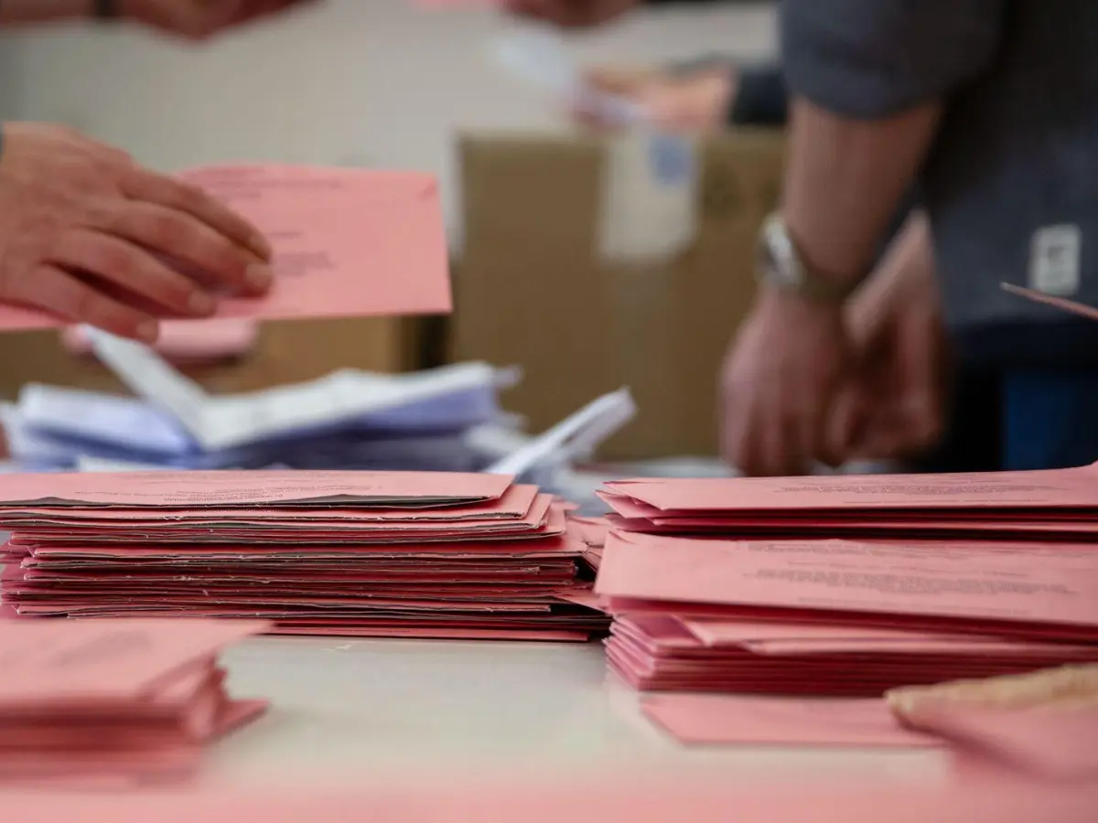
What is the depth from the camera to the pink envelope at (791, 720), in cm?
173.3
